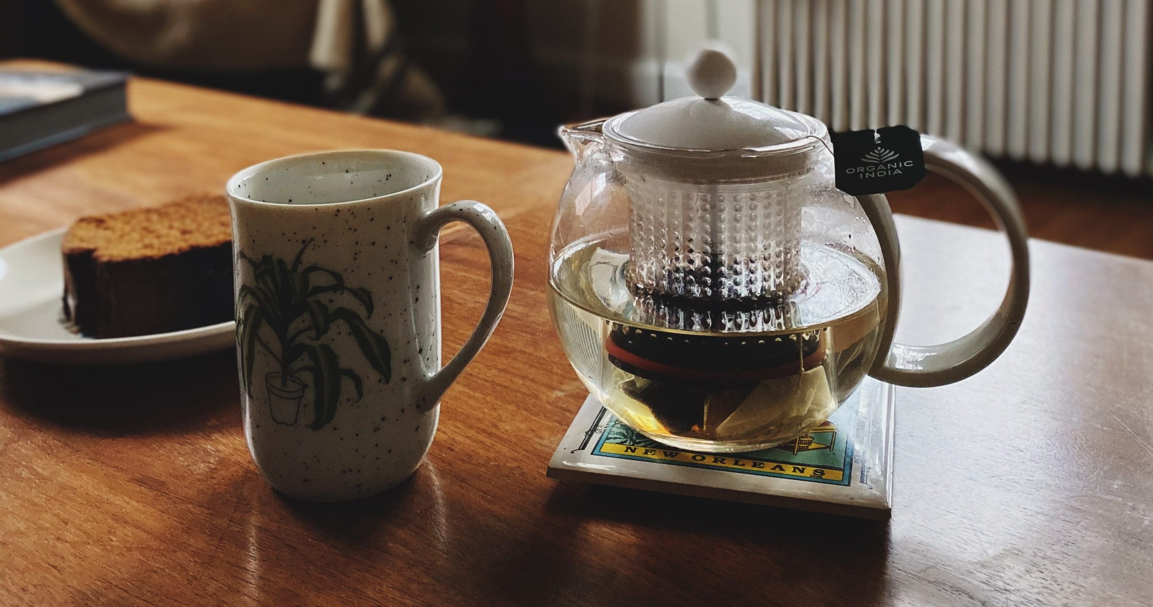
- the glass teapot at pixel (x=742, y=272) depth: 57.1 cm
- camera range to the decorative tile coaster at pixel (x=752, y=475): 57.8 cm
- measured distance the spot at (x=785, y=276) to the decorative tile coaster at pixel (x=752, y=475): 7.7 cm
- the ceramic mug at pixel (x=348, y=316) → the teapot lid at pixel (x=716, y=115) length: 15.4 cm
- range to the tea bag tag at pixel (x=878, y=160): 54.3 cm
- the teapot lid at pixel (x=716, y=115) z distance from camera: 55.1 cm
